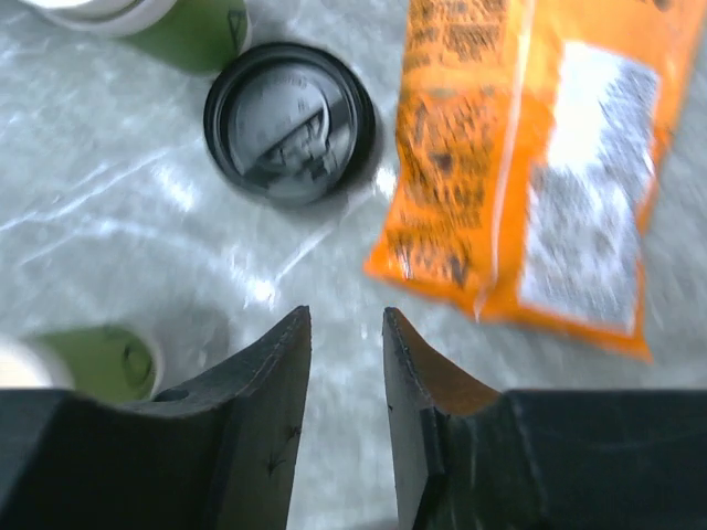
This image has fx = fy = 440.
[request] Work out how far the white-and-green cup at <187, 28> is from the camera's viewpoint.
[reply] Roughly 22.5cm from the viewpoint.
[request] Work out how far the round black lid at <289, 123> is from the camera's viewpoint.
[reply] Roughly 26.3cm from the viewpoint.
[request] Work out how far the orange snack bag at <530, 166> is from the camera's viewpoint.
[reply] Roughly 23.6cm from the viewpoint.
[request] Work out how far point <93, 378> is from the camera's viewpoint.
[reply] Roughly 24.4cm from the viewpoint.
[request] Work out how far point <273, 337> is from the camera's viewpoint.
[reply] Roughly 11.2cm from the viewpoint.
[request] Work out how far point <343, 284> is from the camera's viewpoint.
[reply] Roughly 29.7cm from the viewpoint.
